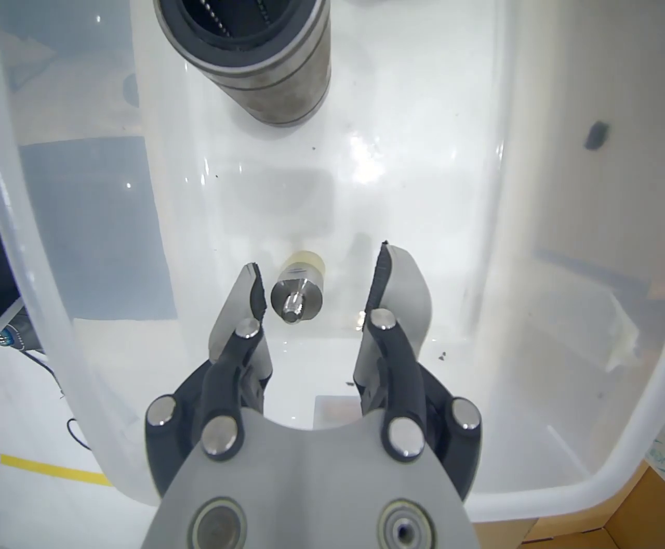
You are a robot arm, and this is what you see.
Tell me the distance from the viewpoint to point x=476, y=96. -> 12.5 cm.
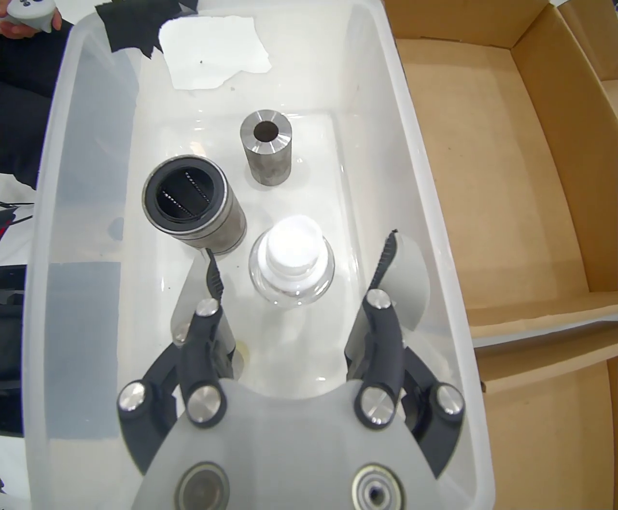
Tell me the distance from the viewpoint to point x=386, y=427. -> 5.3 cm.
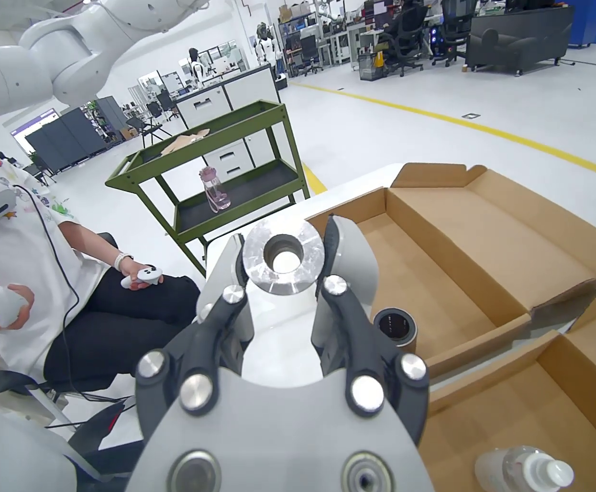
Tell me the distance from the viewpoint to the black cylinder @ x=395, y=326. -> 29.6 cm.
